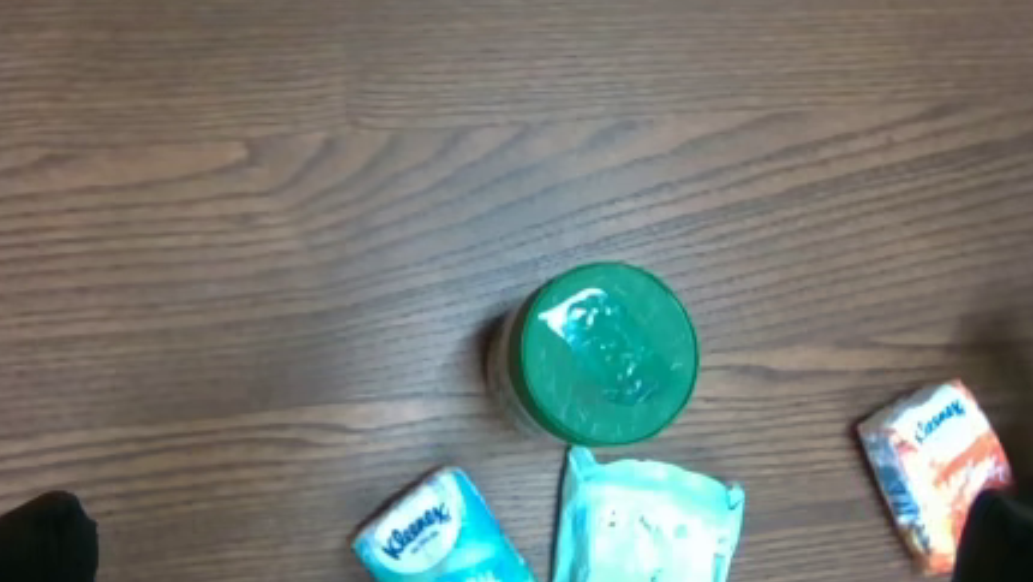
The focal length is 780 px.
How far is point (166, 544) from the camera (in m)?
0.318
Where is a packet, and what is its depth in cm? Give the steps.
Position in the image: (928, 438)
Opposite edges: (888, 504), (1000, 448)
Apparent size = sqrt((1000 - 888)^2 + (504 - 448)^2) = 125 px
Real size: about 5.6 cm
Distance from the camera = focal length * real size / apparent size = 780 * 5.6 / 125 = 34.9 cm
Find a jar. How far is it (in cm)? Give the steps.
Position in the image: (592, 352)
Opposite edges: (535, 291), (661, 429)
Apparent size = sqrt((661 - 535)^2 + (429 - 291)^2) = 187 px
Real size: about 6.5 cm
Distance from the camera = focal length * real size / apparent size = 780 * 6.5 / 187 = 27.1 cm
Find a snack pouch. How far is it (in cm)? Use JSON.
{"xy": [652, 515], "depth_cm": 32.4}
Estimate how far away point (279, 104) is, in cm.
36.1
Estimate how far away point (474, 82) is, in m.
0.377
